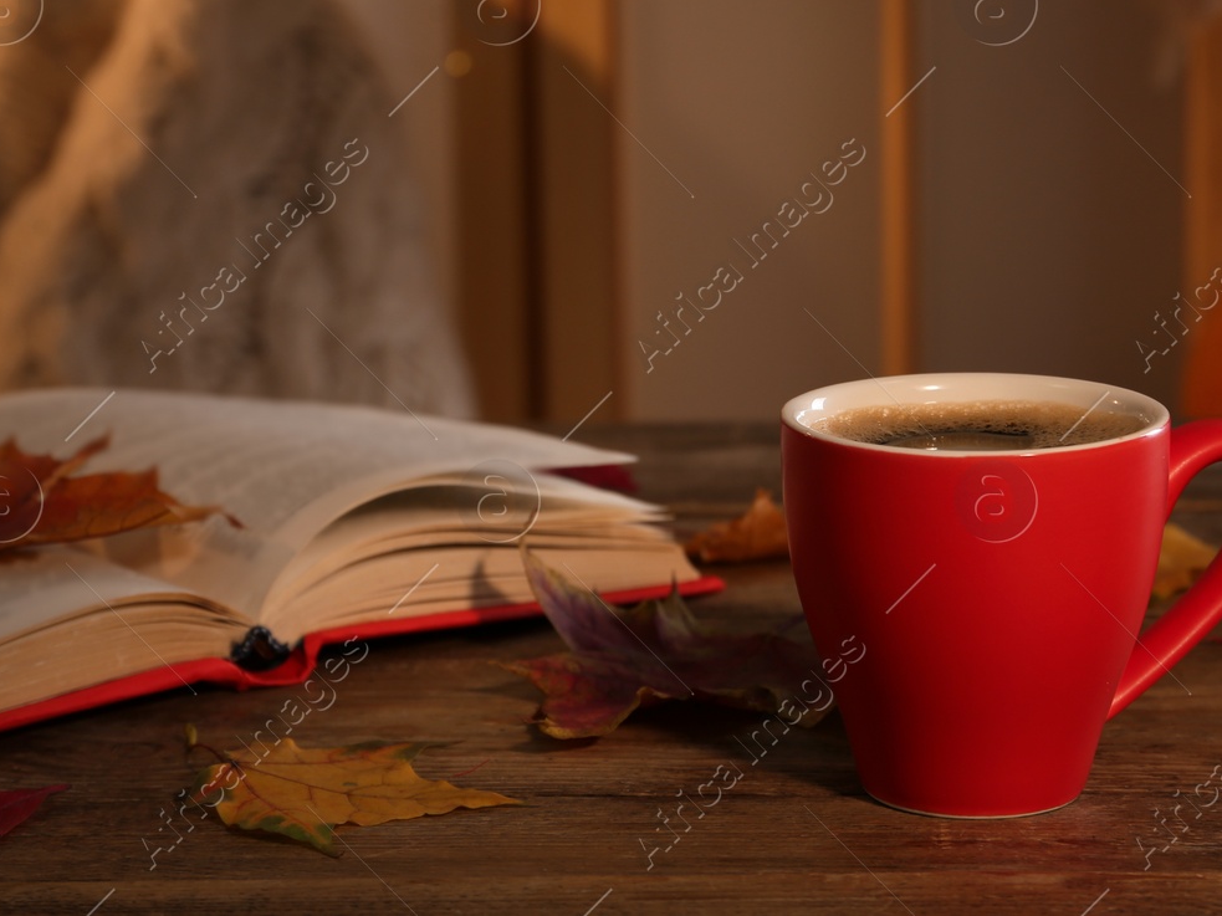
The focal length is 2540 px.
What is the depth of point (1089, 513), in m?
0.556
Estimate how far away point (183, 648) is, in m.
0.628
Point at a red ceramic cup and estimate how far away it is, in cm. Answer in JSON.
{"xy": [1005, 584], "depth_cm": 55.4}
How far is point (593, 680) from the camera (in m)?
0.624
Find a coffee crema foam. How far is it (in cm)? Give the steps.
Position in the image: (978, 425)
Opposite edges: (816, 425), (1145, 425)
Apparent span = 1145 − 816 = 329 px
Physical span ≈ 7.7 cm
Distance = focal length × physical span ÷ apparent span = 2540 × 7.7 ÷ 329 = 59.4 cm
